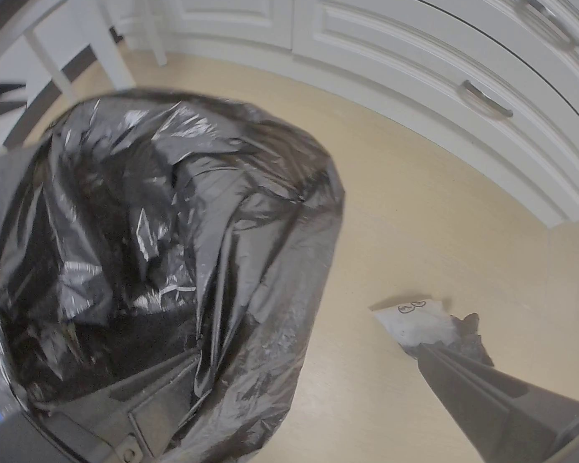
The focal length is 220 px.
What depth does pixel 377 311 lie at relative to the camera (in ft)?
0.97

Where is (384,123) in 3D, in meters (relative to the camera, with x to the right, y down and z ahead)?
(0.211, -0.249, 0.434)

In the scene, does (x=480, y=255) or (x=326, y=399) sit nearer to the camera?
(x=326, y=399)

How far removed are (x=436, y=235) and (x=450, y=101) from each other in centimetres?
26.3

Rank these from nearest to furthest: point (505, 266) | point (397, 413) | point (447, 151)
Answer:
1. point (397, 413)
2. point (505, 266)
3. point (447, 151)

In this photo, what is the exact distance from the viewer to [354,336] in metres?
0.30

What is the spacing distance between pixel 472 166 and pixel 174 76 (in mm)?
833

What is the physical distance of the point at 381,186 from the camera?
0.38m

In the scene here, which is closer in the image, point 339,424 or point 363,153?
point 339,424

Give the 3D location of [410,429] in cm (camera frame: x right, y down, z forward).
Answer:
(19.2, 33.0, 24.0)

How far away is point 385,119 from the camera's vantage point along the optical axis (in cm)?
43.8

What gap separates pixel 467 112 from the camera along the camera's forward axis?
0.30 meters

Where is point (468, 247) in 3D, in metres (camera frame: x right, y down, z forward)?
(0.349, 0.028, 0.338)

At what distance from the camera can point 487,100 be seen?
9.68 inches

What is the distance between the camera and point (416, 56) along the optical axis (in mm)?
276

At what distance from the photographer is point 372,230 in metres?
0.36

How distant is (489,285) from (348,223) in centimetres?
32.0

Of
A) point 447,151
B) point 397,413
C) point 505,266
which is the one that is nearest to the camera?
point 397,413

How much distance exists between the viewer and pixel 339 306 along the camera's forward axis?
31.6cm

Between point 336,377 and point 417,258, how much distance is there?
0.793 ft

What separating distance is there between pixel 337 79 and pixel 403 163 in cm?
24.2

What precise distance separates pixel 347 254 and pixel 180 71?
685mm

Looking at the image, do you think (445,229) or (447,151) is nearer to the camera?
(445,229)
